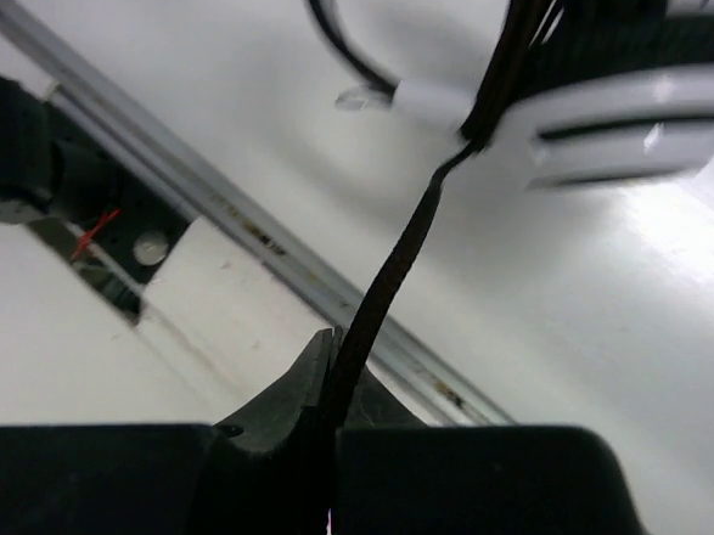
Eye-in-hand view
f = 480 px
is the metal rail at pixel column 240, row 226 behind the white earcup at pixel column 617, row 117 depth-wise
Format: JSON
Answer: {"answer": true}
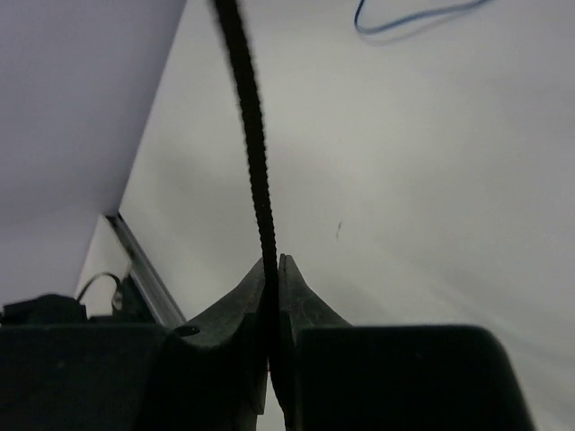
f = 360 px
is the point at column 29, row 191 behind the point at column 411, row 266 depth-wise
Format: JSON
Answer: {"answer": true}
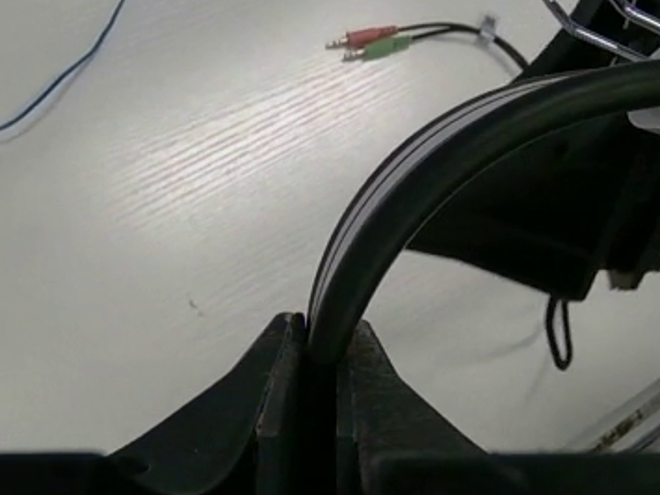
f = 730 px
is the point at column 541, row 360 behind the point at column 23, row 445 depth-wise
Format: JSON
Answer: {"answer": true}
